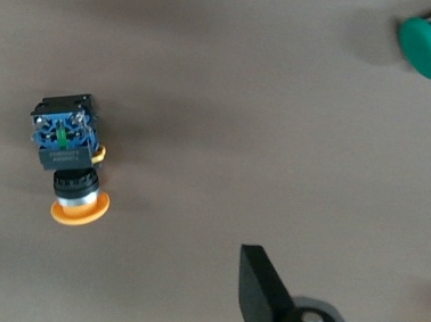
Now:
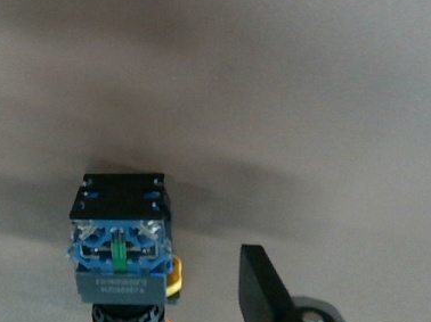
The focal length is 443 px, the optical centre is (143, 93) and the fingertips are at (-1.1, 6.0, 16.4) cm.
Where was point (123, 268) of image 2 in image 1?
[64, 145]
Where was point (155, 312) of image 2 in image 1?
[90, 177]
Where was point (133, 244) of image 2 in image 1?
[69, 129]
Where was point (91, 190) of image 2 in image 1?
[45, 103]
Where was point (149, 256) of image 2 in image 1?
[79, 136]
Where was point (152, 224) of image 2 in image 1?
[78, 116]
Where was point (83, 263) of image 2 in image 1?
[41, 143]
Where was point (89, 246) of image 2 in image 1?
[44, 132]
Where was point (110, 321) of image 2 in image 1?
[61, 182]
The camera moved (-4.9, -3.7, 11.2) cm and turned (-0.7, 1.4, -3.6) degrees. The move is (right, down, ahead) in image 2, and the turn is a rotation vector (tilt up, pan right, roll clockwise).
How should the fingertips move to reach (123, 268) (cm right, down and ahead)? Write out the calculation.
Same point in image 1: (64, 145)
Lens distortion: small
With the camera's turn undone = (64, 145) rotated by (0.7, -1.4, 3.6) degrees = (50, 134)
Parallax in y = 134 − 268 = -134 px
Pixels from centre = 134 − 93 = 41 px
Depth = (focal length × move down − pixels from centre × move ahead) ÷ parallax = (443 × (-3.7) − 41 × 11.2) ÷ (-134) = (-1639.1 − 459.2) ÷ (-134) = -2098.3 ÷ (-134) = 15.7 cm
Right of the camera = (x − centre x) × depth ÷ focal length = (123 − 143) × 15.7 ÷ 443 = -0.7 cm
Down from the camera = (y − centre y) × depth ÷ focal length = (268 − 93) × 15.7 ÷ 443 = 6.2 cm
Offset = (right, down, depth) − fingertips = (-0.7, 6.2, 15.7) − (-1.1, 6.0, 16.4) = (0.4, 0.2, -0.7) cm
Would the fingertips close on that exact spot? yes
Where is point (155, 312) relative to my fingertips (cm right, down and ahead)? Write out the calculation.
Same point in image 1: (90, 177)
Lens distortion: small
With the camera's turn undone = (90, 177) rotated by (0.7, -1.4, 3.6) degrees = (74, 168)
Parallax in y = 168 − 312 = -144 px
Pixels from centre = 168 − 93 = 75 px
Depth = (focal length × move down − pixels from centre × move ahead) ÷ parallax = (443 × (-3.7) − 75 × 11.2) ÷ (-144) = (-1639.1 − 840) ÷ (-144) = -2479.1 ÷ (-144) = 17.2 cm
Right of the camera = (x − centre x) × depth ÷ focal length = (155 − 143) × 17.2 ÷ 443 = 0.5 cm
Down from the camera = (y − centre y) × depth ÷ focal length = (312 − 93) × 17.2 ÷ 443 = 8.5 cm
Offset = (right, down, depth) − fingertips = (0.5, 8.5, 17.2) − (-1.1, 6.0, 16.4) = (1.6, 2.5, 0.8) cm
Would the fingertips close on that exact spot? no
